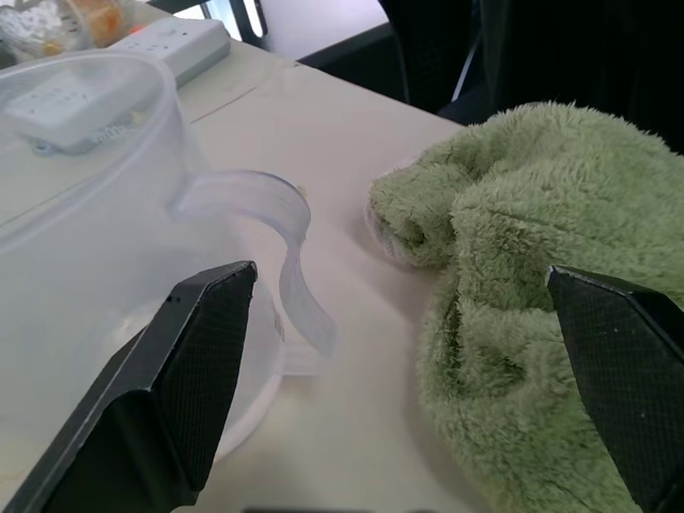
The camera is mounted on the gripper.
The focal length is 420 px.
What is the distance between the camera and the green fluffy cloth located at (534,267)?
0.120m

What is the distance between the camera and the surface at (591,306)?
0.082m

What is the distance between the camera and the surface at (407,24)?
0.793m

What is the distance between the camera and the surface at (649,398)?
0.065m

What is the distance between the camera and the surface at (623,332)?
0.072m

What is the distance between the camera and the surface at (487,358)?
0.123m

